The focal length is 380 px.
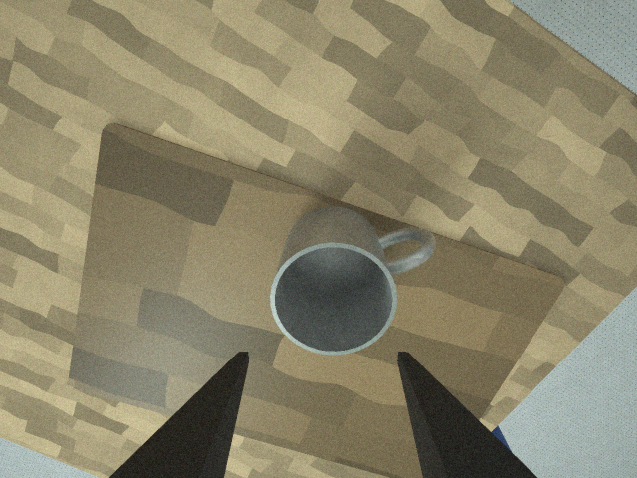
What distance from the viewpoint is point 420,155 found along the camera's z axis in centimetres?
29.4

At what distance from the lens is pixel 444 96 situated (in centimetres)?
27.9

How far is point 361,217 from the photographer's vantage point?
302 mm

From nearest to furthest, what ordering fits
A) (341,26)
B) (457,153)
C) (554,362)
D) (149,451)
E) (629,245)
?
1. (149,451)
2. (341,26)
3. (457,153)
4. (629,245)
5. (554,362)

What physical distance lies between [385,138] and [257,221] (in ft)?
0.402

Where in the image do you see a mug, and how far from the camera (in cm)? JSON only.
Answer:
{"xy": [339, 280], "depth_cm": 32.5}

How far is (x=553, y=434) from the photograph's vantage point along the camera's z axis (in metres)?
1.458

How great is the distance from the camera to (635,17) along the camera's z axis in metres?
0.973

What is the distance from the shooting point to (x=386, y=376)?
36.4 centimetres

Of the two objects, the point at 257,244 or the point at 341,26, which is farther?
the point at 257,244

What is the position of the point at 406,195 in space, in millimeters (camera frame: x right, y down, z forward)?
(71, -35, 305)

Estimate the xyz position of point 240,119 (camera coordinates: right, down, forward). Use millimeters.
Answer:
(-60, -92, 288)

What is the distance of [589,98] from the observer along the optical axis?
0.276 metres

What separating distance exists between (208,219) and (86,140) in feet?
0.366

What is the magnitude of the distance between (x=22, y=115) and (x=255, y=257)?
8.28 inches

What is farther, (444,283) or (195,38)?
(444,283)

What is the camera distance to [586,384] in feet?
4.505

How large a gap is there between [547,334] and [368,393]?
0.176 metres
